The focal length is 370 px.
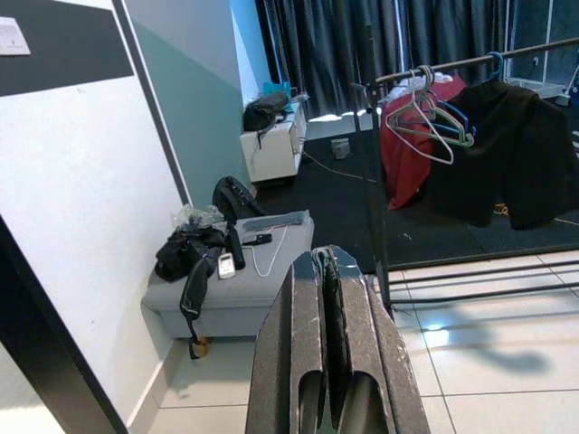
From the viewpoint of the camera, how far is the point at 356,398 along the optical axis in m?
0.067

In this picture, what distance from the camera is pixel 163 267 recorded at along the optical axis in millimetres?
1088

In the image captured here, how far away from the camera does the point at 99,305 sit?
928 mm

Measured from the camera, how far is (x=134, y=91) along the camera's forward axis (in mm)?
1199

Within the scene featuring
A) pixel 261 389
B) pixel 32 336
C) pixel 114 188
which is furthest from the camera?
pixel 114 188

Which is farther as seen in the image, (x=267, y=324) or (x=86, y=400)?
(x=86, y=400)

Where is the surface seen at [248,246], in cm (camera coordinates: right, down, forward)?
(-14.0, 10.6, 119.6)

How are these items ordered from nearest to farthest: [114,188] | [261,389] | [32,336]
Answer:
[261,389]
[32,336]
[114,188]

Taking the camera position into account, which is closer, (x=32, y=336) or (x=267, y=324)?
(x=267, y=324)

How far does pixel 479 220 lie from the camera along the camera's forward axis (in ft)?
3.287

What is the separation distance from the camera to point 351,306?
7.6cm

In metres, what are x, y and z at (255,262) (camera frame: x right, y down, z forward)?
(-0.108, 0.148, 1.109)

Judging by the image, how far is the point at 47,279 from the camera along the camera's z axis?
0.796 meters

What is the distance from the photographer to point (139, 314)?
3.532ft

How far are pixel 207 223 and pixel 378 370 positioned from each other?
1105mm

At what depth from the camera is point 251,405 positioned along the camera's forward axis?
0.068 m

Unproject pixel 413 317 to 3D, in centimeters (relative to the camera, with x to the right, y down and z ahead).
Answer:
(41.2, 34.8, 121.5)

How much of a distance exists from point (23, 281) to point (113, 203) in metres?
0.332

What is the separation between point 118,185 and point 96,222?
0.490 ft

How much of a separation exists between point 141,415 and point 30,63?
0.937 m

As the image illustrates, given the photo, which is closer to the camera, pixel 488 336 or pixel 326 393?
pixel 326 393

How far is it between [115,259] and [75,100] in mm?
431

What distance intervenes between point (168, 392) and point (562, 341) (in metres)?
1.174
